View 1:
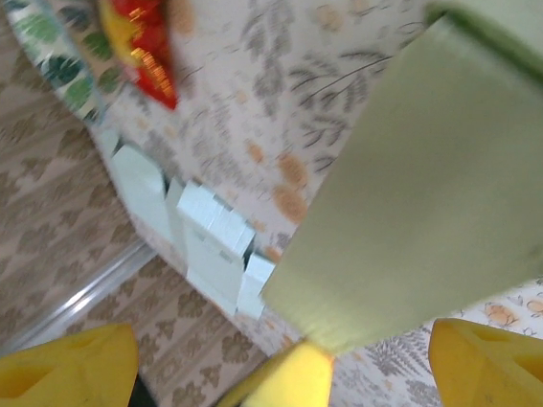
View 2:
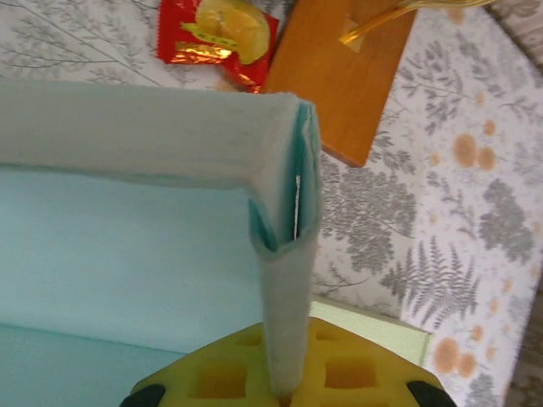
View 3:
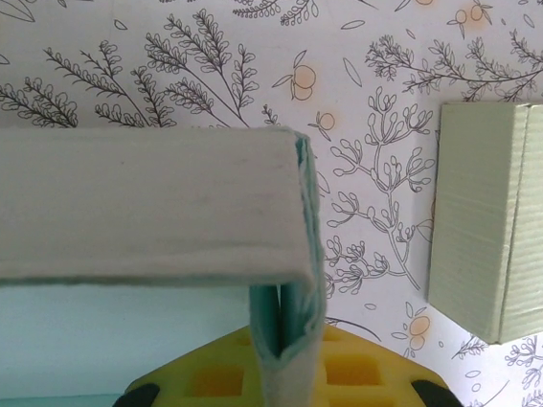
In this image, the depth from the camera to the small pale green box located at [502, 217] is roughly 0.142 m.
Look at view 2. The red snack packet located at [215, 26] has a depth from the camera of 0.280 m.
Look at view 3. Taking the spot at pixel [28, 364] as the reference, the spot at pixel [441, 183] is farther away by 0.033 m.
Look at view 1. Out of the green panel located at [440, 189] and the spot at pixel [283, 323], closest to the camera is the green panel located at [440, 189].
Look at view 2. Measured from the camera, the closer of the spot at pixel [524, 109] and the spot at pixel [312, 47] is the spot at pixel [312, 47].
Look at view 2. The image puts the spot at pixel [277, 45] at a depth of 0.311 m.
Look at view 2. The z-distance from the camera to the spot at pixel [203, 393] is 0.067 m.
